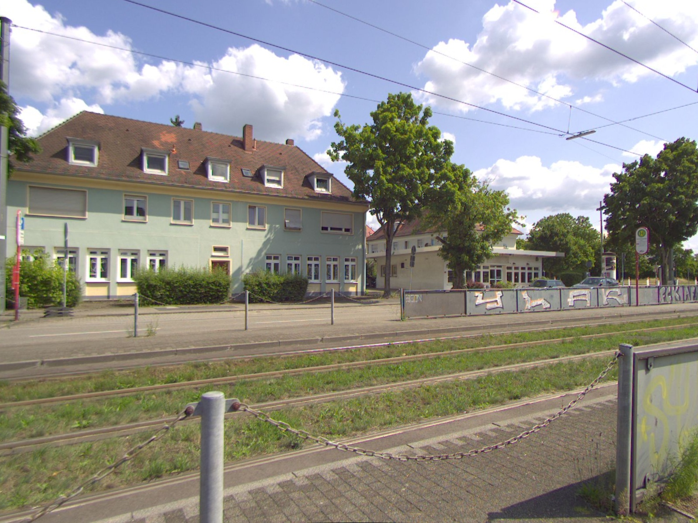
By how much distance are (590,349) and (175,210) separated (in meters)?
22.4

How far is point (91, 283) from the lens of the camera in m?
22.7

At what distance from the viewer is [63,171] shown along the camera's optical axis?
21586mm

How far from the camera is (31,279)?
18.5 meters

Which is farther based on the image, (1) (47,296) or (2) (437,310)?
(1) (47,296)

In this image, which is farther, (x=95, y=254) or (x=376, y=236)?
(x=376, y=236)

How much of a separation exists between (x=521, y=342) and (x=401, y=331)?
281 cm

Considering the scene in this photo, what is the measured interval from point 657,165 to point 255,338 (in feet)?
138

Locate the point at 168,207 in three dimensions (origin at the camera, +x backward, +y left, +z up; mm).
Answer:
(-24482, 10183, 2925)

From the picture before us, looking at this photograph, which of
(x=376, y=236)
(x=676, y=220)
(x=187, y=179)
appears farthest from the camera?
(x=376, y=236)

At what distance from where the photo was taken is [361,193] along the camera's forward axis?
26353 mm

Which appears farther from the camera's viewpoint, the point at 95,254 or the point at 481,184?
the point at 481,184

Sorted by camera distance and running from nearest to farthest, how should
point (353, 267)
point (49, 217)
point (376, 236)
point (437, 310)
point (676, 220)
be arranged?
point (437, 310)
point (49, 217)
point (353, 267)
point (676, 220)
point (376, 236)

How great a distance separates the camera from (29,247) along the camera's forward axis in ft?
70.8

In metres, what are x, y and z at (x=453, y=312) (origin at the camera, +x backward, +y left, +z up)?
(-14.01, -3.44, -1.61)

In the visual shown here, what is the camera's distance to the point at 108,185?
23.1 m

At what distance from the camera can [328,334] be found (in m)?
9.64

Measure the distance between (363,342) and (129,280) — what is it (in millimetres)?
18607

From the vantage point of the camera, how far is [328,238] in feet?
95.7

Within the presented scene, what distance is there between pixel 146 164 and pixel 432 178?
1639 cm

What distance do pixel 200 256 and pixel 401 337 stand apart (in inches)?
718

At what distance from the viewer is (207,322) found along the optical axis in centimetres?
1428

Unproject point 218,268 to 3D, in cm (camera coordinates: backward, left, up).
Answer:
(-2240, 675, -34)
